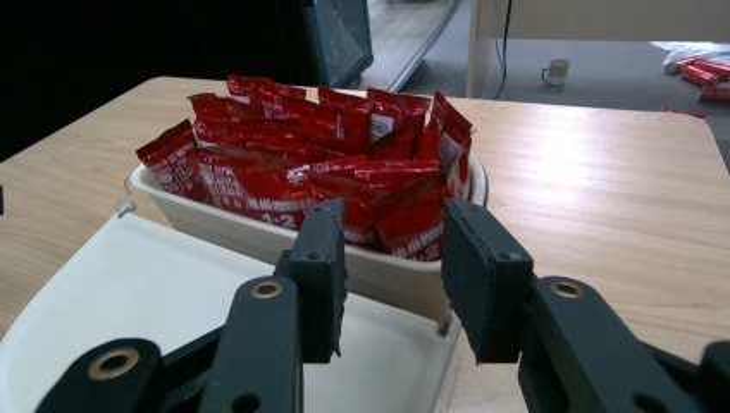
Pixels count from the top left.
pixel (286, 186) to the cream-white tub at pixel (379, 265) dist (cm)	4
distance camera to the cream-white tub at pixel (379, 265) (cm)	12
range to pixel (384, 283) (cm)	13
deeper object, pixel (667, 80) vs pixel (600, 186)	pixel (667, 80)
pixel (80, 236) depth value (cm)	37
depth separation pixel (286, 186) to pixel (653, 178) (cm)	19
